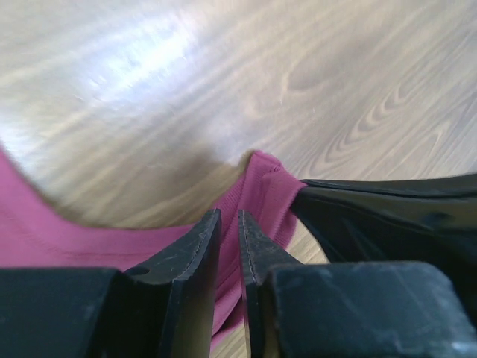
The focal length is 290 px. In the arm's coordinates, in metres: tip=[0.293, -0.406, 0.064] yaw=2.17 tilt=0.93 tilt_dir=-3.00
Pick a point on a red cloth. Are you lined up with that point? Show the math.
Red cloth: pixel (37, 238)
Where the gripper would land if it went straight down: (196, 203)
Gap right in the image ≈ -0.087 m
Gap up in the image ≈ -0.010 m
Image right, in the arm's axes = (cos(yaw), sin(yaw)) = (cos(2.17), sin(2.17)) = (-0.564, 0.826)
Image up, in the arm's axes = (-sin(yaw), cos(yaw)) = (-0.826, -0.564)
Move = gap right × image right + gap up × image up = -0.087 × (-0.564, 0.826) + (-0.010) × (-0.826, -0.564) = (0.057, -0.066) m
Goal = tip + move = (0.293, -0.406) + (0.057, -0.066) = (0.350, -0.472) m
Distance to move = √(0.057² + (-0.066)²) = 0.087 m
Lined up (within 0.02 m)? 0.087 ≥ 0.02, so no
